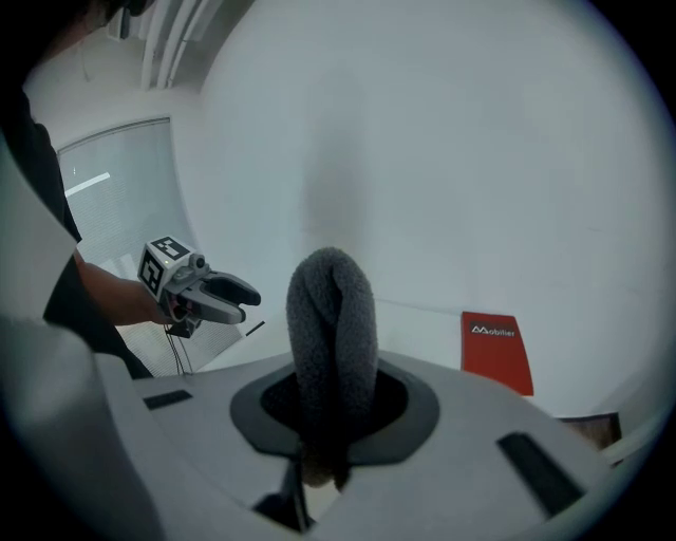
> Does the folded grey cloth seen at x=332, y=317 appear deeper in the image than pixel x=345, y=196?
no
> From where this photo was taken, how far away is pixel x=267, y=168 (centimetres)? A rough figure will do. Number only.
63
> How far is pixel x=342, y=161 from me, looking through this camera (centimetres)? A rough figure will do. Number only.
45
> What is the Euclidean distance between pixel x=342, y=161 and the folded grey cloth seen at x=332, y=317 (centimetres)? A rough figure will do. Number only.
52
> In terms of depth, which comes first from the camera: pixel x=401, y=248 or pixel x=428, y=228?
pixel x=428, y=228
